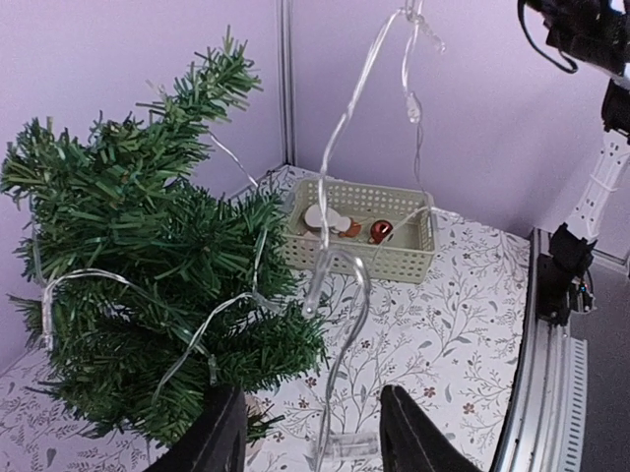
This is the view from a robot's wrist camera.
Tell me the distance from the camera to pixel (273, 181).
A: 56 centimeters
B: 35 centimeters
C: 90 centimeters
C
How much distance lies between pixel (273, 181) and pixel (294, 151), point to point?
A: 8 centimeters
B: 33 centimeters
C: 4 centimeters
D: 17 centimeters
D
In this picture, how far from the camera is pixel (427, 324)?
A: 239 centimeters
B: 111 centimeters
C: 52 centimeters
C
How far does pixel (164, 133) lie from the point of view of this shot?
A: 16 centimeters
B: 32 centimeters
A
Checking: how far is pixel (234, 71) from my camera right now?
A: 8 centimeters
B: 17 centimeters
B
Distance of pixel (294, 151) from the lens?
A: 197 centimeters
B: 101 centimeters
C: 382 centimeters
B
is the camera less than 40 centimeters away from pixel (425, 170)
A: No
B: Yes
A
what depth is pixel (465, 196) at
A: 80 centimeters
B: 166 centimeters
A
